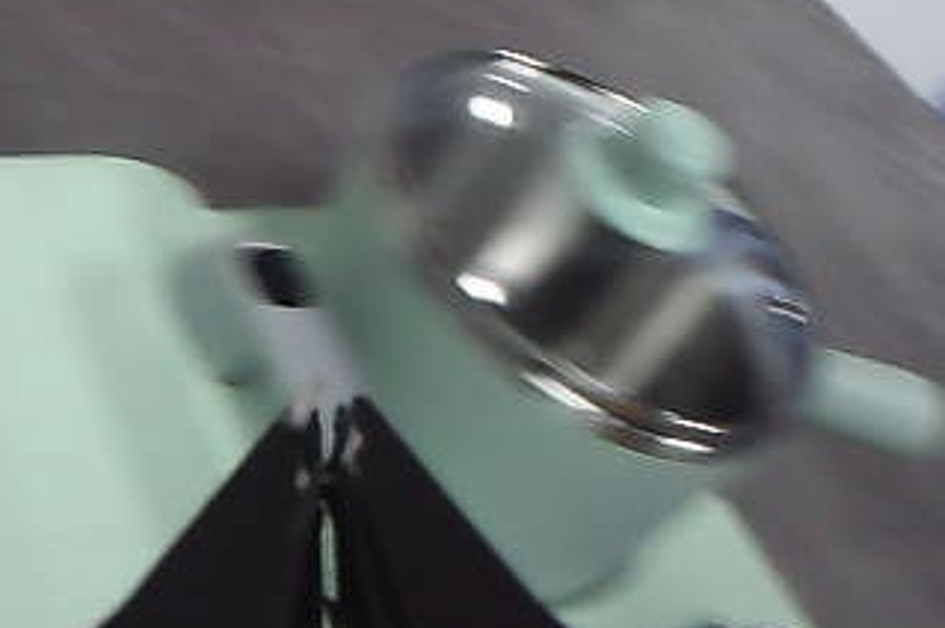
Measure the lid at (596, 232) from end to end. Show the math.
True span: about 15.0 cm
Opposite edges: (427, 63), (781, 417)
Span in the image = sqrt((781 - 427)^2 + (417 - 63)^2) = 501 px
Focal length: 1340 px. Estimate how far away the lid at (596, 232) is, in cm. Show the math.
Depth = focal length * true span / span in the image = 1340 * 15.0 / 501 = 40.1 cm
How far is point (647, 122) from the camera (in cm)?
39.6
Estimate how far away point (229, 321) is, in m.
0.363
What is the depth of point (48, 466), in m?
0.335
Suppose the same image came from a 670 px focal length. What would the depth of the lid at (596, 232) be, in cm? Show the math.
Depth = focal length * true span / span in the image = 670 * 15.0 / 501 = 20.1 cm
